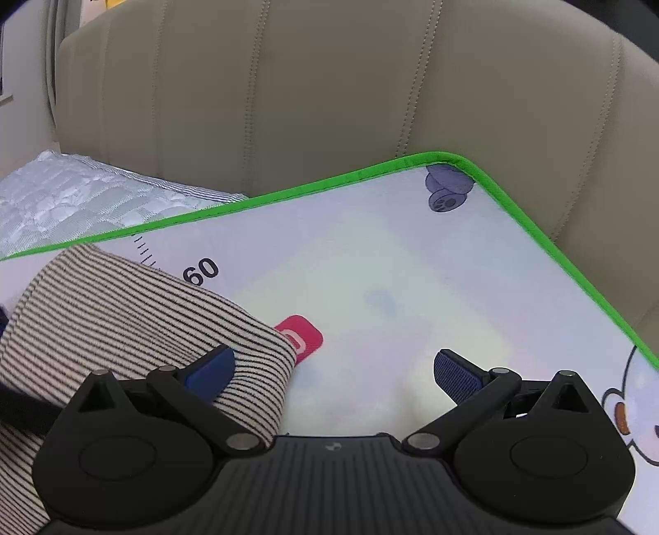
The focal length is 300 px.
What depth would a depth sensor at the camera report for point x=383, y=384 in millimetres?
=> 169
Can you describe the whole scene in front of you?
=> My black gripper reaches over a pale mat with a green border, cartoon prints and ruler-like markings that include the number 60. Striped fabric with a small red tab is bunched up around my left finger. Behind the mat are a quilted whitish cover and a beige padded panel with stitched vertical seams.
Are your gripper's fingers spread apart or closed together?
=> They are spread apart, with a wide gap between the two pads.
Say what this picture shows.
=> A black two-fingered gripper is over a pale printed mat with a green edge, with striped fabric by its left finger and a padded beige panel behind.
So how much further back is the quilted white cover at x=82, y=193 than point x=511, y=275, then in millimetres?
=> 120
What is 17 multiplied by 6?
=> It's 102.
